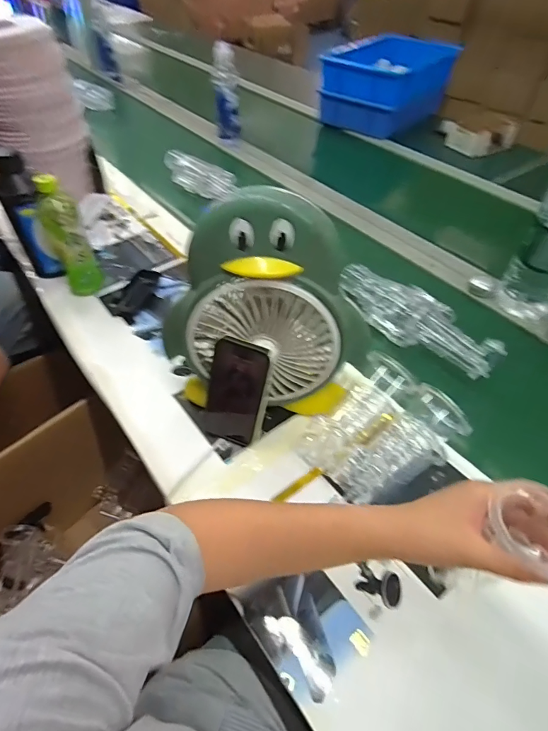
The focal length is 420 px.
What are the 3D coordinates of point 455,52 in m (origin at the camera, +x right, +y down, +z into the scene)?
(0.526, -0.910, 1.259)

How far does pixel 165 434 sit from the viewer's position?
22.46 inches

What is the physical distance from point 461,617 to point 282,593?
183 mm

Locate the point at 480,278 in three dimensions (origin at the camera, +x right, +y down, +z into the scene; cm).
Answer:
(38.3, -16.1, 79.2)

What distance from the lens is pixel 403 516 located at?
32.3cm

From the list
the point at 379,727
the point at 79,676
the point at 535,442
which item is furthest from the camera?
the point at 535,442

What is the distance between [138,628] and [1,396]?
1.045 meters

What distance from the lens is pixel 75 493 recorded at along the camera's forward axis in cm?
84.5

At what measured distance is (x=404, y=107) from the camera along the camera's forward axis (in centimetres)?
126.4

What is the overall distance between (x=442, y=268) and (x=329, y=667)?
71.5cm

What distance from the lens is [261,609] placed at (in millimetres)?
432

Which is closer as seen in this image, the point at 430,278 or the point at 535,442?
the point at 535,442

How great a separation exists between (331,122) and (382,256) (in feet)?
2.255

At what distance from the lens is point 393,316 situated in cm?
68.8

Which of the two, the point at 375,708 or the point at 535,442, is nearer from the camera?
the point at 375,708

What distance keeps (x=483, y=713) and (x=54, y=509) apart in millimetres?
781

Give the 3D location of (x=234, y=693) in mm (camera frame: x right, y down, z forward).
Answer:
(-45, 369, 456)

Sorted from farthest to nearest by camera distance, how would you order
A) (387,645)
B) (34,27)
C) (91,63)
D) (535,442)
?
(91,63) > (34,27) > (535,442) > (387,645)

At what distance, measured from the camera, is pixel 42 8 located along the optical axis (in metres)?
1.988

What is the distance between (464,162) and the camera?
123.6 centimetres

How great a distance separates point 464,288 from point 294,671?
2.252 feet

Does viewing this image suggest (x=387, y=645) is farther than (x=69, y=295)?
No

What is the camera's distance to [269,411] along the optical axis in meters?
0.602
